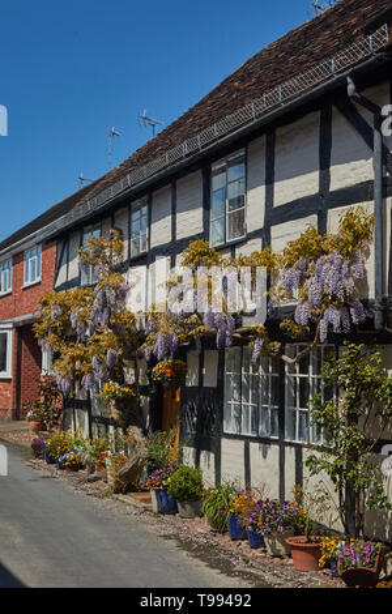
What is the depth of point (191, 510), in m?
9.836
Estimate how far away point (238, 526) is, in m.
8.531
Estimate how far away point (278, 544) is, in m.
7.852
